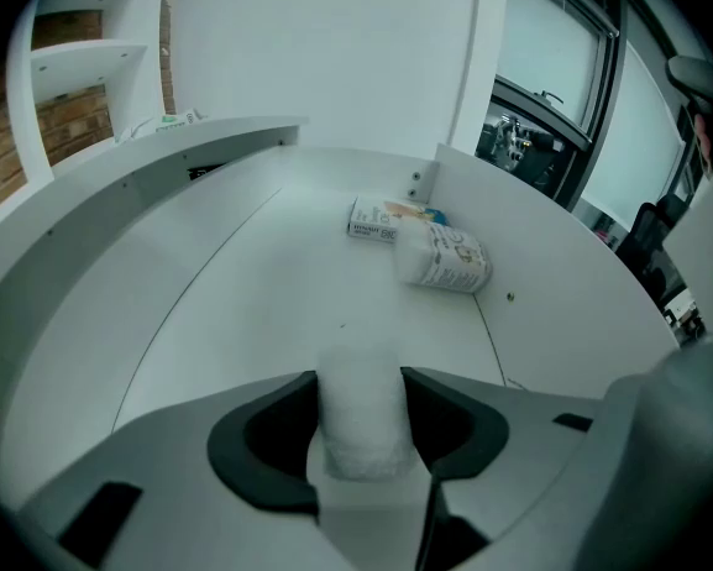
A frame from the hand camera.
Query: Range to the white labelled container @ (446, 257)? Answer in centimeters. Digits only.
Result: 14.9
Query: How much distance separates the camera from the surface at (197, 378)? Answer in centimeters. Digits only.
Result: 10.0
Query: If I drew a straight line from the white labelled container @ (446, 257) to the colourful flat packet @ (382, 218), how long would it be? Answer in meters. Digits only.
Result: 0.110
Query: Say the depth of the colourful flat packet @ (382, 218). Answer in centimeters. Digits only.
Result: 22.9
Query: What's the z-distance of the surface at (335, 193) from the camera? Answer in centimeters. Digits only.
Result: 31.5
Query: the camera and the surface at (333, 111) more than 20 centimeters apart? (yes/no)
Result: Yes
